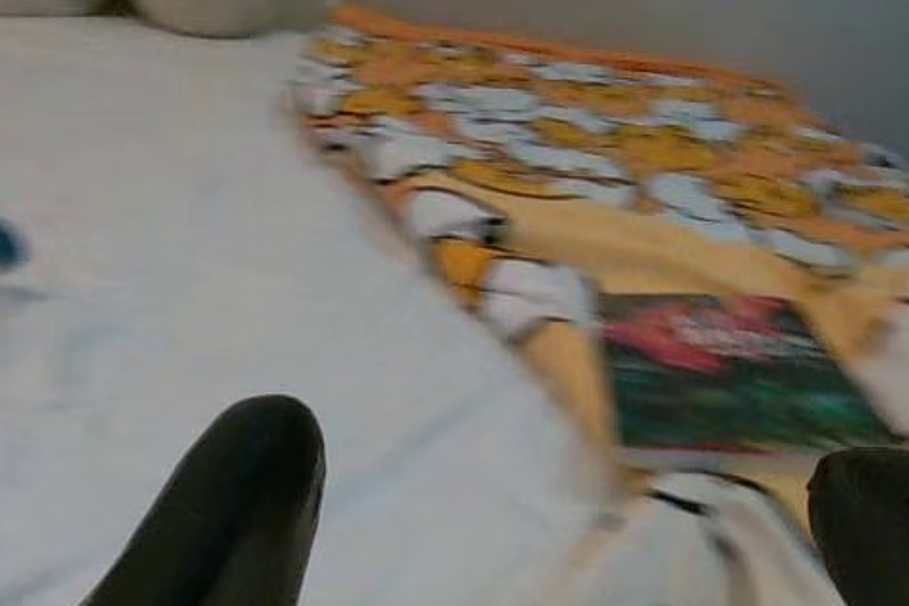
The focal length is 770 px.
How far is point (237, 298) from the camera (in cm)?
48.4
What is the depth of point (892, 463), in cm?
9.0
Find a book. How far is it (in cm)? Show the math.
Position in the image: (728, 368)
Edge pixels: (606, 378), (853, 378)
Apparent size = 853 - 606 = 247 px
Physical size ≈ 13.7 cm
Distance = focal length · physical size / apparent size = 770 · 13.7 / 247 = 42.7 cm
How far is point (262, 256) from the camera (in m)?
0.536
